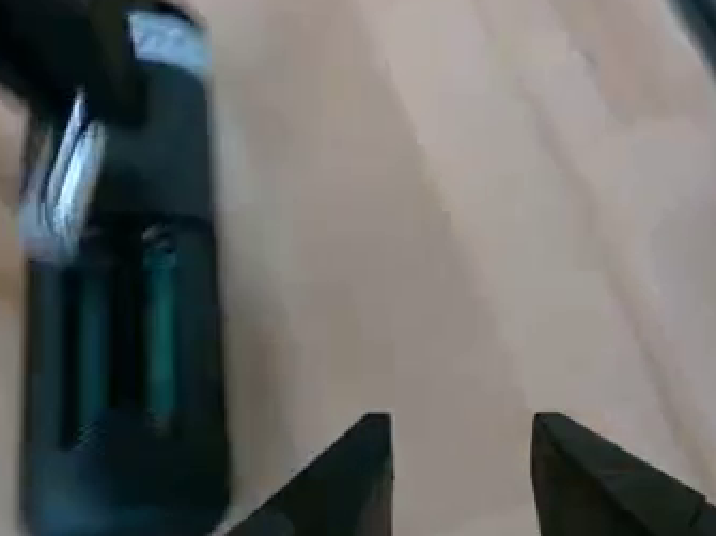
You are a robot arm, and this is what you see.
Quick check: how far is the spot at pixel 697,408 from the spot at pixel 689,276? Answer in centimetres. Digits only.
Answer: 4
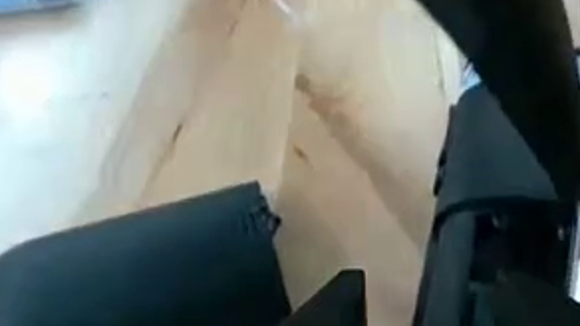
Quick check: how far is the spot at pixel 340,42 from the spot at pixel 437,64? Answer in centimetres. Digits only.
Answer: 4
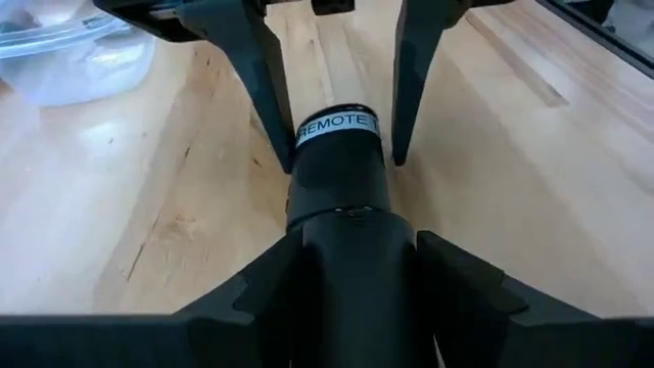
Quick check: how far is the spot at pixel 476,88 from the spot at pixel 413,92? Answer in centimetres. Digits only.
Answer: 9
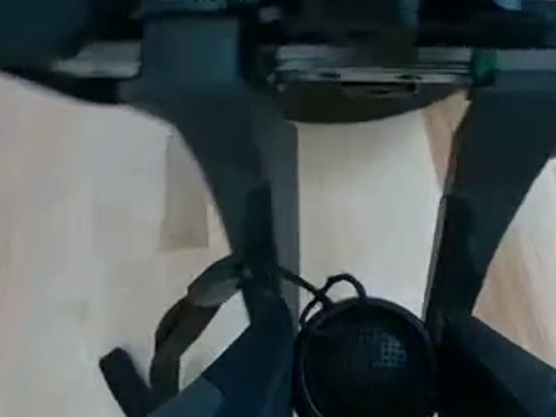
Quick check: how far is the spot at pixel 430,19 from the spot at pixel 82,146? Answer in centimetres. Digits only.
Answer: 15
